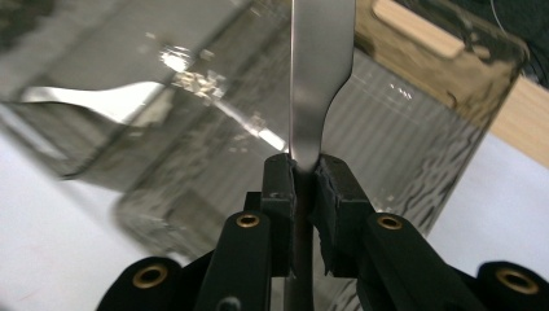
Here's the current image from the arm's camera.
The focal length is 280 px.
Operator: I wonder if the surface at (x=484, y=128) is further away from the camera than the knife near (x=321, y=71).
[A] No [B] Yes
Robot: [B]
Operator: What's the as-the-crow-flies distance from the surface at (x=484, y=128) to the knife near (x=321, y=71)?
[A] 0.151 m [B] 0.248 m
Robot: [A]
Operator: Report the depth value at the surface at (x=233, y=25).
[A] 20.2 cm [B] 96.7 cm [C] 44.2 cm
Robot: [A]
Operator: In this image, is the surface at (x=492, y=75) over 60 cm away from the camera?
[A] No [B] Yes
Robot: [A]
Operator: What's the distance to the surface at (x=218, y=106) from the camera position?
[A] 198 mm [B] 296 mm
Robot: [A]
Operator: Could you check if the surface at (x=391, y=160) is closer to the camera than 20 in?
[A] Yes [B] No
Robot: [A]
